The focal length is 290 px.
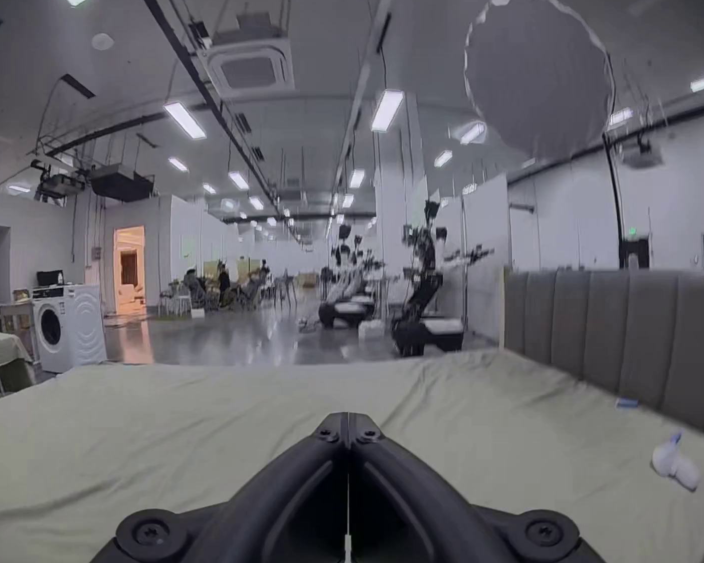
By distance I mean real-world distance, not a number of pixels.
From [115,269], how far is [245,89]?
6.29 meters

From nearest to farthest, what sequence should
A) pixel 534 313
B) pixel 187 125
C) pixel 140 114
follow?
pixel 534 313, pixel 187 125, pixel 140 114

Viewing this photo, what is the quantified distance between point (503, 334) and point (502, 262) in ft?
5.94

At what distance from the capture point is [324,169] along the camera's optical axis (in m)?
9.15

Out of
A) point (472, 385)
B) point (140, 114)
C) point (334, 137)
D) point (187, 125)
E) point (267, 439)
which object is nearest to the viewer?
point (267, 439)

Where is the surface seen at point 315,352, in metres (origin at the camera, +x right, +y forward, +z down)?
(-0.394, 3.007, 0.769)

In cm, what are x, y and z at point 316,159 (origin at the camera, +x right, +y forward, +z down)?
(-115.7, 879.6, -402.0)

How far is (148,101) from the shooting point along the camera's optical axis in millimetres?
4688

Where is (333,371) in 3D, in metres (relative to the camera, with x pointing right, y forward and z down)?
(-0.067, 1.010, 0.329)

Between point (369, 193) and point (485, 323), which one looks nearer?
point (485, 323)

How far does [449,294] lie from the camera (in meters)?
4.06

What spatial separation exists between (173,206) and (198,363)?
19.105 feet

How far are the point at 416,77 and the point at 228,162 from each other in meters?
5.45

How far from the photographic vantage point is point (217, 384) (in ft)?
2.75

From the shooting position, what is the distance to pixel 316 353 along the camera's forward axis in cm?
296.0

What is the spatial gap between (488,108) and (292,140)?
7.98m

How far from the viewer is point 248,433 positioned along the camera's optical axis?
21.50 inches

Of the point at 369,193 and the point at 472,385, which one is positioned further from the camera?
the point at 369,193

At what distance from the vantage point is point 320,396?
2.528 feet

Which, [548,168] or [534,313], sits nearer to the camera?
[534,313]

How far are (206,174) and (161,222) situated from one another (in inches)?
87.78

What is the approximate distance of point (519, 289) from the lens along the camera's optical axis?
1066 mm

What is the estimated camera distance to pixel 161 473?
0.36m
